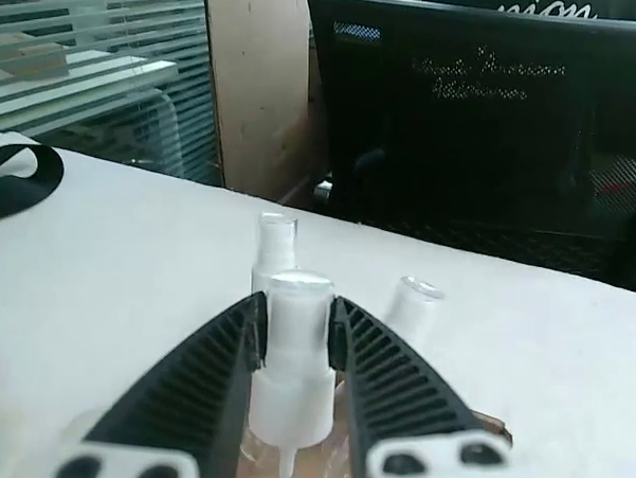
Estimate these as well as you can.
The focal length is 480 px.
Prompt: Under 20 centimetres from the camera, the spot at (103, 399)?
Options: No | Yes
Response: No

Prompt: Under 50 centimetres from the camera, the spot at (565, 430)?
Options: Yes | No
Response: Yes

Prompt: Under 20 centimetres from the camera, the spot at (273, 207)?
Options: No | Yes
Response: No

